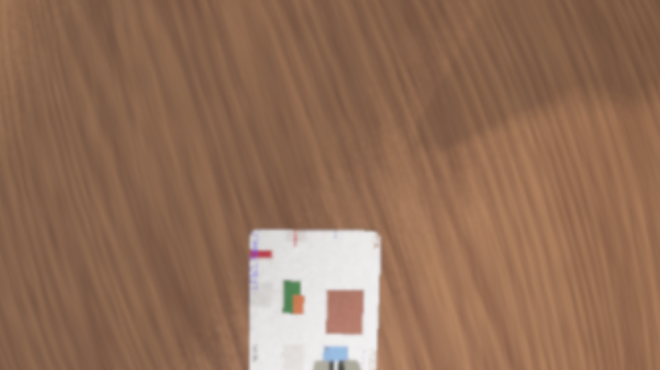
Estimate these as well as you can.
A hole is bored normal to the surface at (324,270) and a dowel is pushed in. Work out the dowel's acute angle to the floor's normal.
0 deg.
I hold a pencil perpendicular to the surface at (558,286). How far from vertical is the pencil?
0 deg.
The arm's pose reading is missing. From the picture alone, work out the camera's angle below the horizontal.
86 deg.
